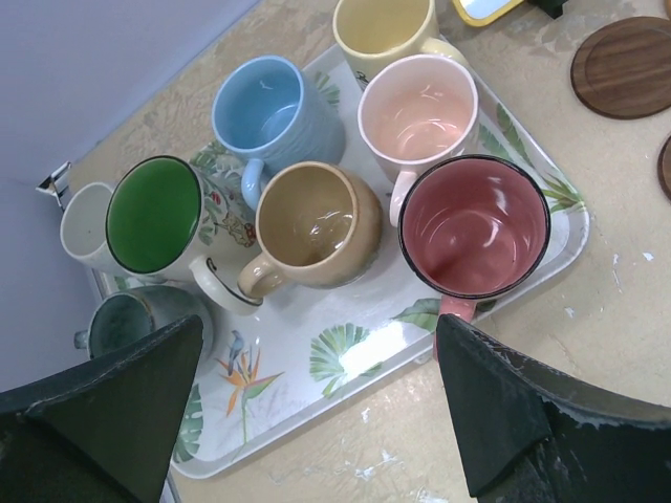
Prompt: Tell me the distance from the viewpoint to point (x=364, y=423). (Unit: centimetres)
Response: 36.2 centimetres

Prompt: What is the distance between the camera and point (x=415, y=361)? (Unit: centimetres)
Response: 35.6 centimetres

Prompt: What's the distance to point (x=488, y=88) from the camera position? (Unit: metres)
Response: 0.358 metres

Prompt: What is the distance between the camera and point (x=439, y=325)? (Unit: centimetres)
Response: 14.3 centimetres

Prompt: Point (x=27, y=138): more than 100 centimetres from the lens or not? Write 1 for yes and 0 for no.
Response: 0

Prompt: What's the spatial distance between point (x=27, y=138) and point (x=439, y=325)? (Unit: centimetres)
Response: 59.8 centimetres

